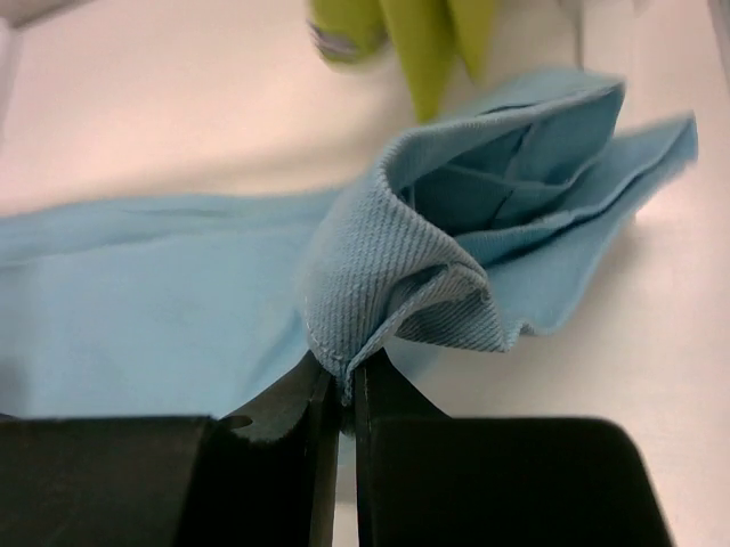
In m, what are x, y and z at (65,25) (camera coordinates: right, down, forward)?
(-0.392, -0.326, 0.579)

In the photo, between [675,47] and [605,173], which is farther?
[675,47]

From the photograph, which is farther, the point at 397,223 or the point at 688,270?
the point at 688,270

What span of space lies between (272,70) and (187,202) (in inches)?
5.67

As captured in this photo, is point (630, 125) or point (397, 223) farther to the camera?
point (630, 125)

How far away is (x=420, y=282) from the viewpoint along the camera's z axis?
0.113 meters

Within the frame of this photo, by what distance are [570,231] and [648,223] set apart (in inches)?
3.56

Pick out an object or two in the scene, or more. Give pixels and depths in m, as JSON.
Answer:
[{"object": "cloth", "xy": [388, 262], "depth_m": 0.104}]

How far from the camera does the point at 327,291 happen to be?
0.108m

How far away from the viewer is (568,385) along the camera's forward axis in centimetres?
25.7

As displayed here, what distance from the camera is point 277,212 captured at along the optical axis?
36.6cm

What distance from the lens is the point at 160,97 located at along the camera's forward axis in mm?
465

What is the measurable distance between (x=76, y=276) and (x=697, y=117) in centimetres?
52.0

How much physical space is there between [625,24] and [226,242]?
1.080 ft

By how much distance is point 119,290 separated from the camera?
412 mm

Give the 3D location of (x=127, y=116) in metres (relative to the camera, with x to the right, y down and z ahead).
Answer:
(-0.257, -0.171, 0.478)

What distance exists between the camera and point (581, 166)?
205 millimetres

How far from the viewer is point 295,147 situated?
37.6cm
